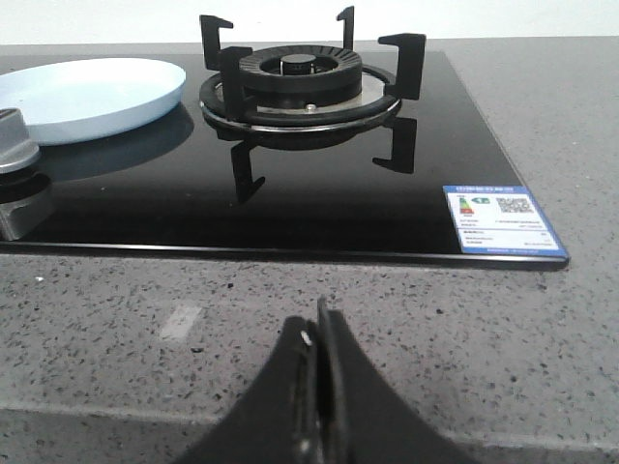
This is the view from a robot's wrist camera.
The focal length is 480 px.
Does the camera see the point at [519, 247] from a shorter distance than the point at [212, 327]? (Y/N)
N
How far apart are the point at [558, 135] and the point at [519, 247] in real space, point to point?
about 17.4 cm
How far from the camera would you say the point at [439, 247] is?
about 22.6 cm
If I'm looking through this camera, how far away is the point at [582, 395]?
about 16.2 cm
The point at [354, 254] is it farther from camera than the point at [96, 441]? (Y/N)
Y
